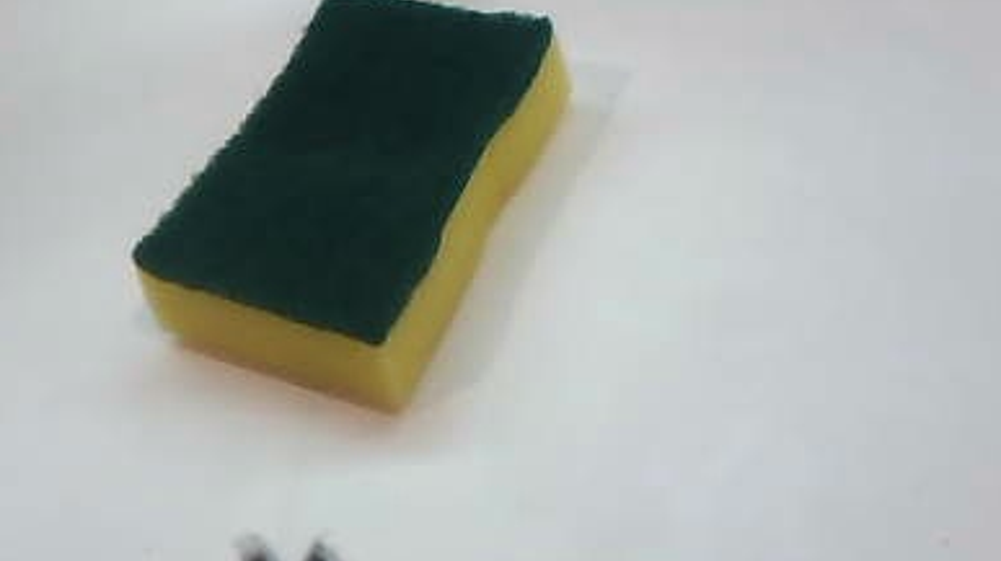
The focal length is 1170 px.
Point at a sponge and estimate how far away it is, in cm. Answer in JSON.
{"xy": [314, 262], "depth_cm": 26.5}
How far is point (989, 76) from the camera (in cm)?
29.1
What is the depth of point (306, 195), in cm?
28.0
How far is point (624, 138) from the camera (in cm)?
30.5
